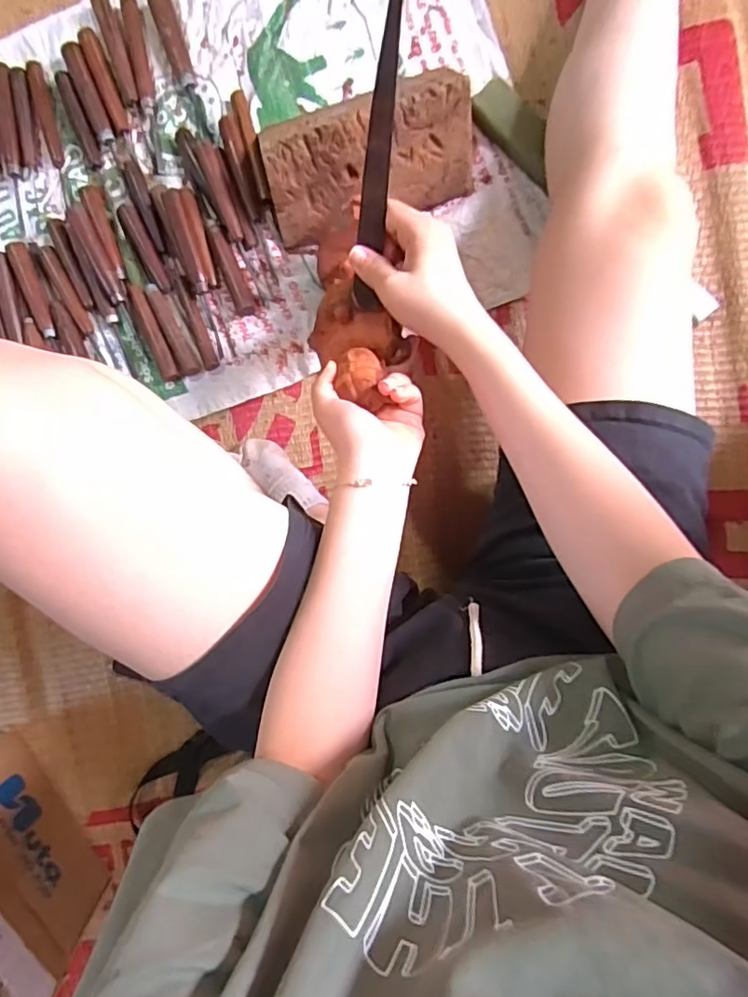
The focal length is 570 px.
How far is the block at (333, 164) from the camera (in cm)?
58.3
